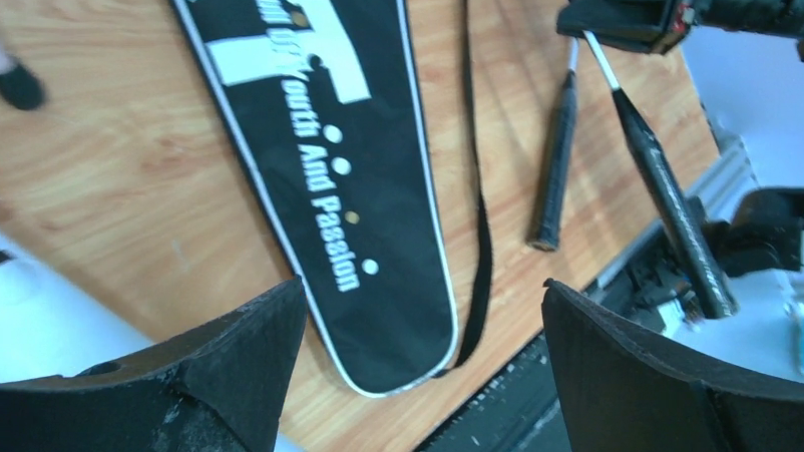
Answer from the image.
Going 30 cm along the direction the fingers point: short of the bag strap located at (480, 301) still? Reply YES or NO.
NO
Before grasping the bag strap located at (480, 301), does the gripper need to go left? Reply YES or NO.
NO
